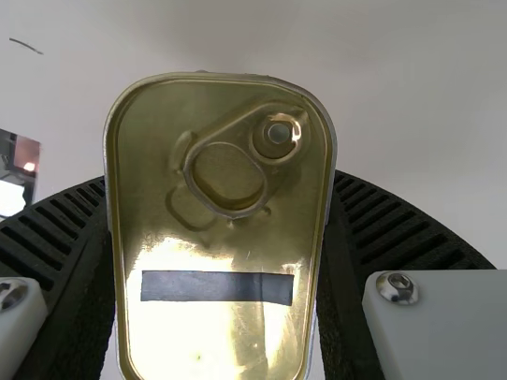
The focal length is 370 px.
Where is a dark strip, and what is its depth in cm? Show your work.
Location: (216, 286)
Opposite edges: (141, 284), (292, 289)
Span in the image = sqrt((292 - 141)^2 + (289 - 284)^2) = 151 px
Actual span ≈ 3.8 cm
Distance = focal length * actual span / span in the image = 370 * 3.8 / 151 = 9.3 cm
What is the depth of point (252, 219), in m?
0.090
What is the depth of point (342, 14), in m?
0.198
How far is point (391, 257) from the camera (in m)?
0.077
